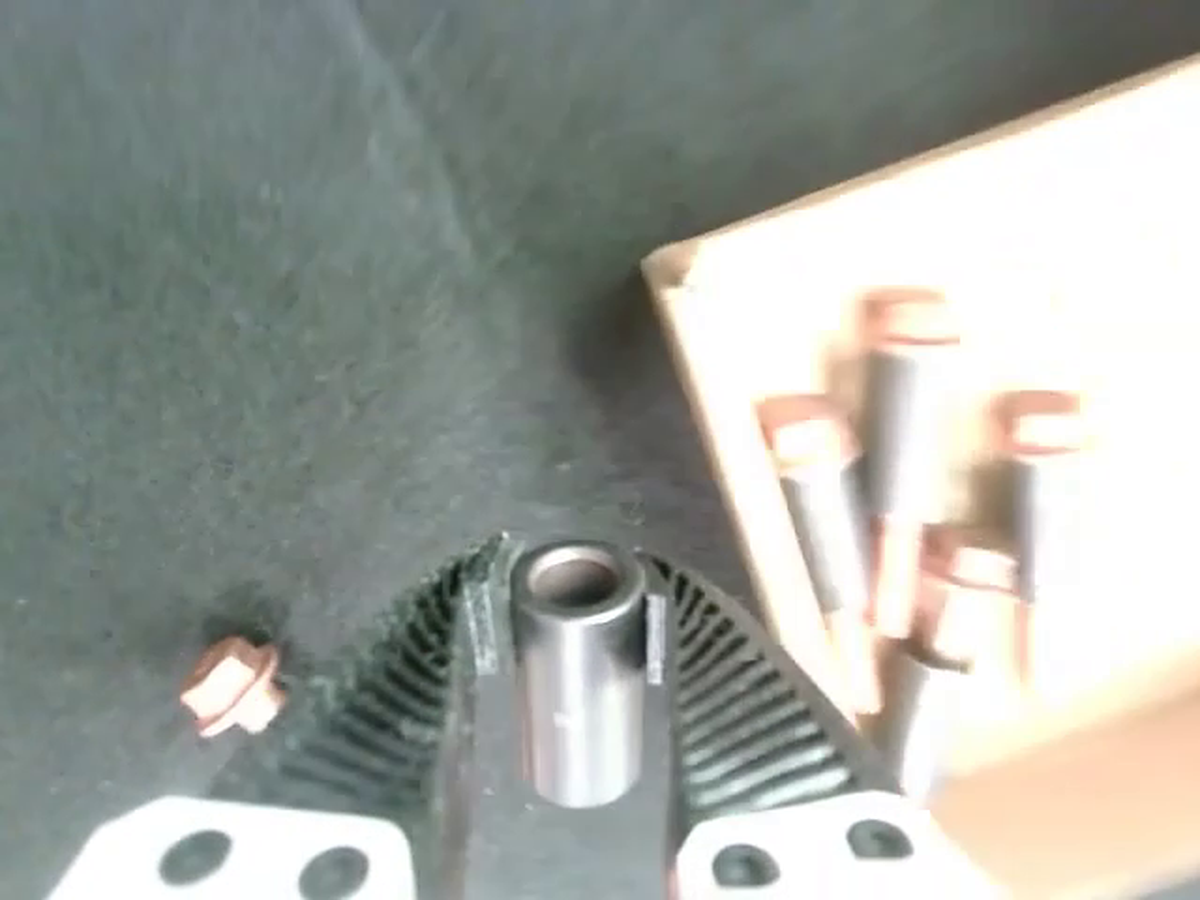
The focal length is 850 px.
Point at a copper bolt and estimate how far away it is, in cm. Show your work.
Location: (231, 689)
Opposite edges: (225, 639), (235, 725)
Span in the image = sqrt((235 - 225)^2 + (725 - 639)^2) = 87 px
Real span ≈ 1.8 cm
Distance = focal length * real span / span in the image = 850 * 1.8 / 87 = 17.6 cm
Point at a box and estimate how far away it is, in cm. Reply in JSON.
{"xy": [1052, 224], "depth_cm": 18.4}
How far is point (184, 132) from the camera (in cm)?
15.8
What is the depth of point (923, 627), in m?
0.21
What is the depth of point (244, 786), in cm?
8.1
